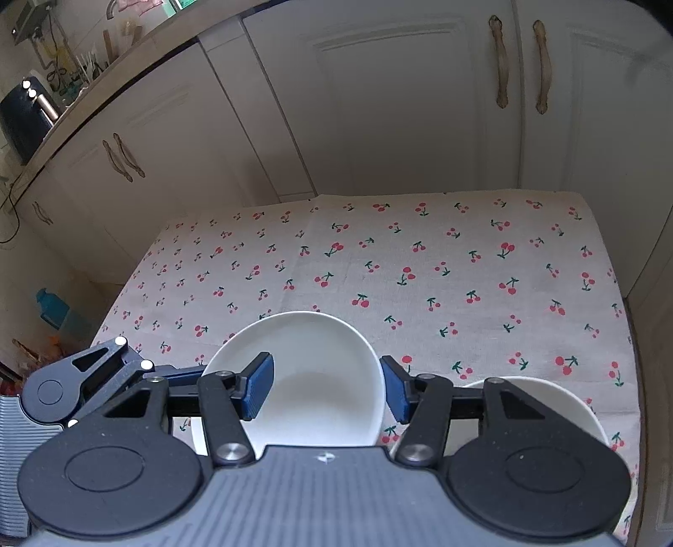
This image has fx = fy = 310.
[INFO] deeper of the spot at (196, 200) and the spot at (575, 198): the spot at (196, 200)
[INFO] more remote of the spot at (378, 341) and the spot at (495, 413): the spot at (378, 341)
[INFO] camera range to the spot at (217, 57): 15.0 inches
